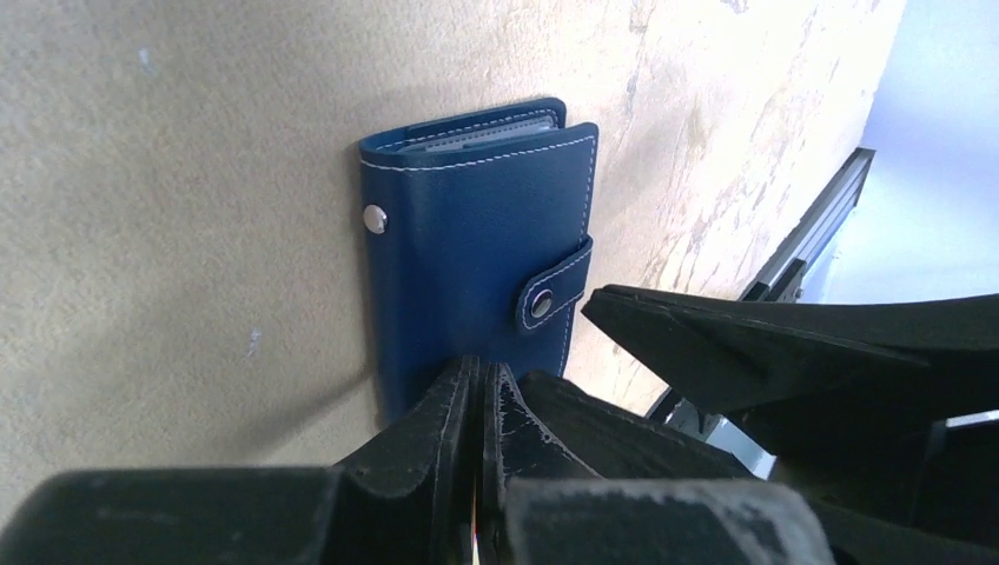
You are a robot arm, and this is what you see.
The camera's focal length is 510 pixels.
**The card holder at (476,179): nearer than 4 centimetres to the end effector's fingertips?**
nope

